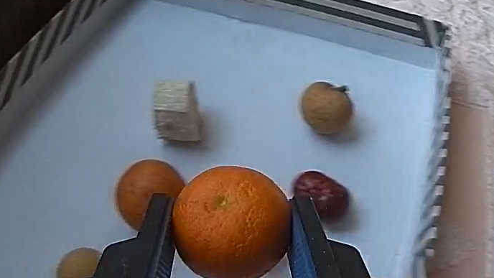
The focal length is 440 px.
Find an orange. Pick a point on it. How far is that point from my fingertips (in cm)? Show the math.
Where the fingertips would meet: pixel (226, 218), depth ≈ 13.1 cm
Orange: pixel (232, 216), depth ≈ 10.4 cm
Ahead = object depth - fingertip depth = 10.4 - 13.1 = -2.7 cm
Right of the fingertips ≈ 0.1 cm
Down from the fingertips ≈ -0.8 cm
Straight-line distance = sqrt(ahead^2 + right^2 + down^2) = sqrt((-2.7)^2 + 0.1^2 + (-0.8)^2) = 2.8 cm
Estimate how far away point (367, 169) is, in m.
0.213
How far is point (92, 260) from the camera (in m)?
0.162
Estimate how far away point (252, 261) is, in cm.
10.3
